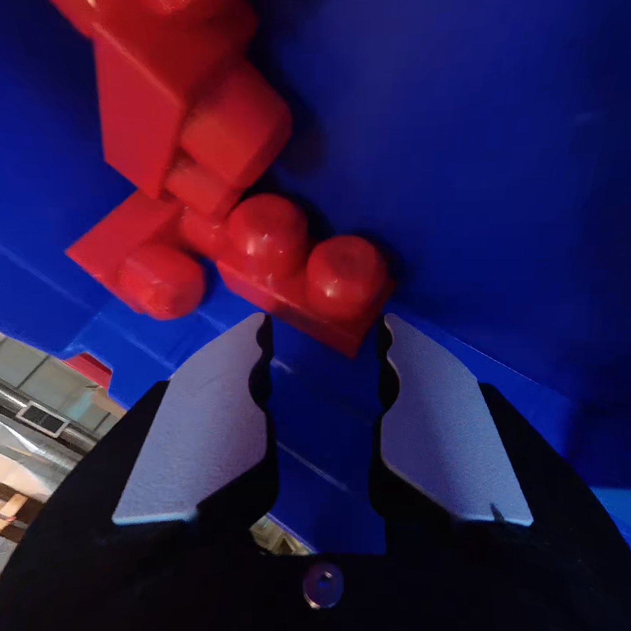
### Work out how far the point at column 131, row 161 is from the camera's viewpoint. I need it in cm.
10.6cm

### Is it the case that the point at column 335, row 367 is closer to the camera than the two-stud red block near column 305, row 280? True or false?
false

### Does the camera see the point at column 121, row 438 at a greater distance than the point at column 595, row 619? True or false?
true

